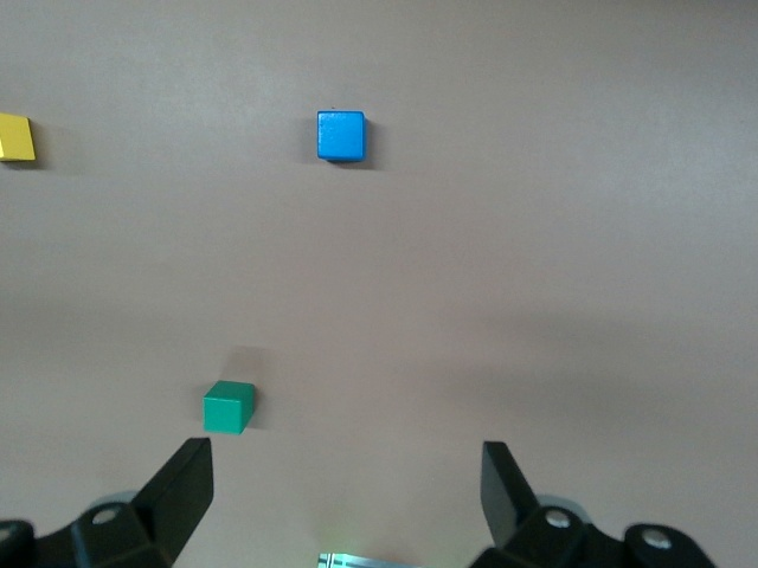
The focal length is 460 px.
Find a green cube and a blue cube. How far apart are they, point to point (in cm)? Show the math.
Green cube: at (230, 407), depth ≈ 57.5 cm
Blue cube: at (341, 135), depth ≈ 49.6 cm
Difference across the image ≈ 34.9 cm
Depth difference = 57.5 - 49.6 = 7.9 cm
Total distance = √(difference across the image² + depth difference²) = √(34.9² + 7.9²) = 35.8 cm
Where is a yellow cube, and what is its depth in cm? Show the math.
Position in the image: (14, 137)
Opposite edges: (18, 115), (18, 161)
Size in the image = 161 - 115 = 46 px
Physical size ≈ 5.4 cm
Depth = focal length · physical size / size in the image = 460 · 5.4 / 46 = 54.0 cm
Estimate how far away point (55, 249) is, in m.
0.58
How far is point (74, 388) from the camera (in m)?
0.63
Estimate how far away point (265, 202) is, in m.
0.56
